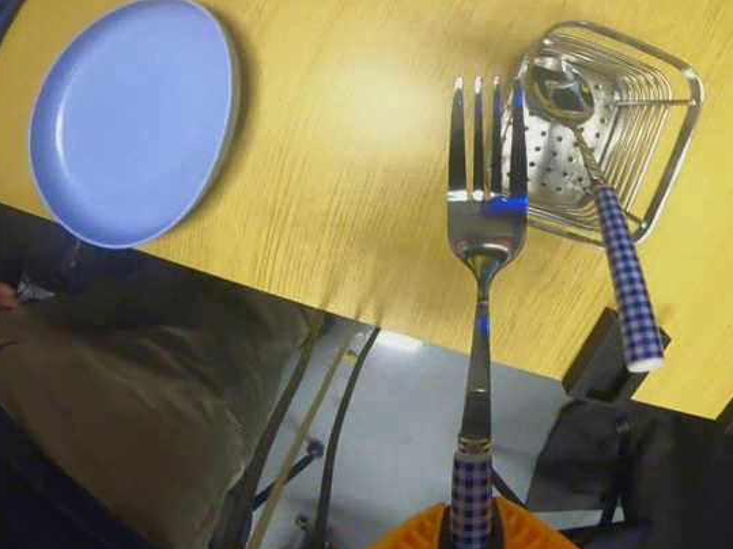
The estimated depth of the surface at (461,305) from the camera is 30.6 cm.
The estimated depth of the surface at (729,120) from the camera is 21.2 cm.
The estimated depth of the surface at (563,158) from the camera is 25.2 cm.
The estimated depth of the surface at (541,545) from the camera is 8.8 cm.
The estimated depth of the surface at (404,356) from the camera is 119.5 cm.
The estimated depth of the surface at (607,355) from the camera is 29.3 cm.
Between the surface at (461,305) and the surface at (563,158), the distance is 13.4 cm.
